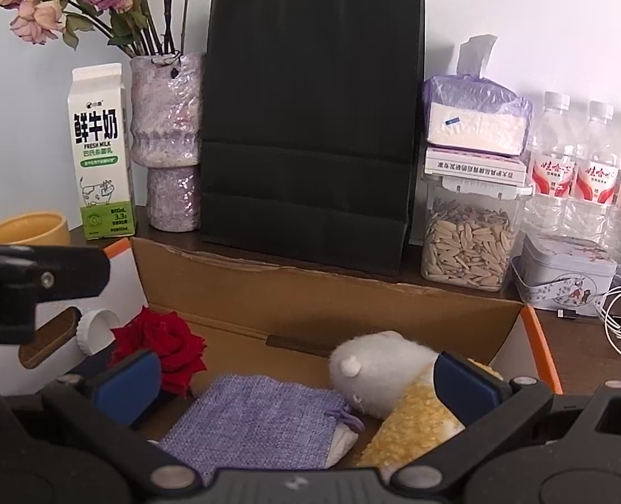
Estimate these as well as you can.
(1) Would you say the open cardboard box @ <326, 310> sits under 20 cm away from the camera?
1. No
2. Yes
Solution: 1.
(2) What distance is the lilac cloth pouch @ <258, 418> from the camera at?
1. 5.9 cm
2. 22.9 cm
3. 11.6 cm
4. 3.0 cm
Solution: 2.
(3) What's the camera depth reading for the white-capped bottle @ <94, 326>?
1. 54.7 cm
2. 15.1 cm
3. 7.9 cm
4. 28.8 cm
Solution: 4.
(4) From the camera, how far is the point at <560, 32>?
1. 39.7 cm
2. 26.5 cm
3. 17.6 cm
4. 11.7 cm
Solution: 1.
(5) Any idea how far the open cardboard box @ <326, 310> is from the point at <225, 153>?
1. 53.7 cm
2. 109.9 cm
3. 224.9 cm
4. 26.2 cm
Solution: 4.
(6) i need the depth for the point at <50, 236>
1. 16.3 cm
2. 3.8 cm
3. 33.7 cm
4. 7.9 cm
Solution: 3.
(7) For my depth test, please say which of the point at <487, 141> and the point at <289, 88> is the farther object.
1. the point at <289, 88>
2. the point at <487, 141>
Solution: 1.
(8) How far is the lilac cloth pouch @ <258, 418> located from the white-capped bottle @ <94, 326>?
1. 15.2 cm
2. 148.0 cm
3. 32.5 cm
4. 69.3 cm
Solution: 1.
